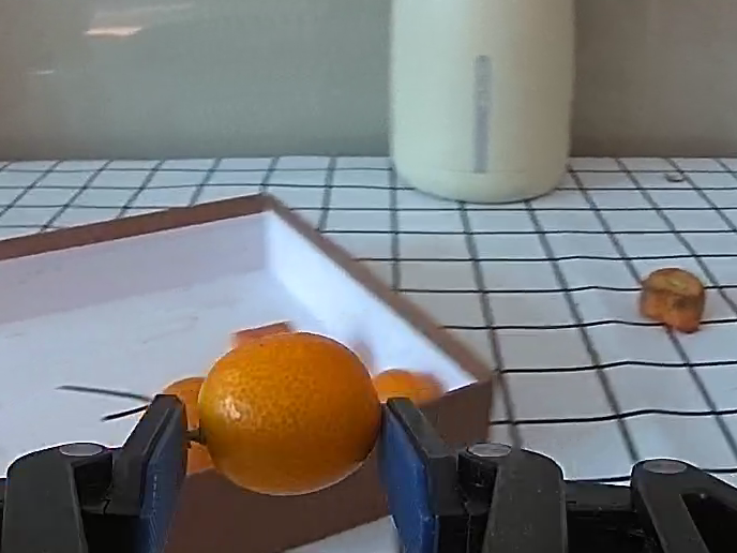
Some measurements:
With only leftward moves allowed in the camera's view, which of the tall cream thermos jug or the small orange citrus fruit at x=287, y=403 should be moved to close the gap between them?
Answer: the tall cream thermos jug
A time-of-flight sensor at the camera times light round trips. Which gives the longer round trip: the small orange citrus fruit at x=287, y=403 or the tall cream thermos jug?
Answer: the tall cream thermos jug
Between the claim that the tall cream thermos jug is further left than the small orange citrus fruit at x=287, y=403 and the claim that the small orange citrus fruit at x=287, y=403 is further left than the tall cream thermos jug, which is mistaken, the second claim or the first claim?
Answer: the first claim
